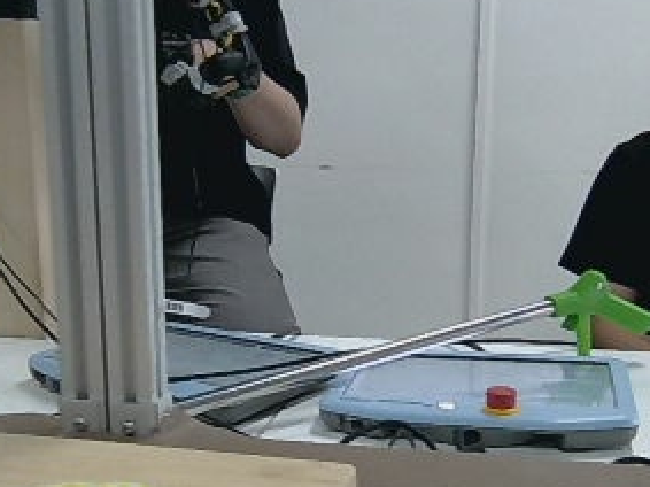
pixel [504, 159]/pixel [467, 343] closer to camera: pixel [467, 343]
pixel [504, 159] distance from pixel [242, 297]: 1.15 meters
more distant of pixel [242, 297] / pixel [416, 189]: pixel [416, 189]
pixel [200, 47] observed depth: 1.36 meters
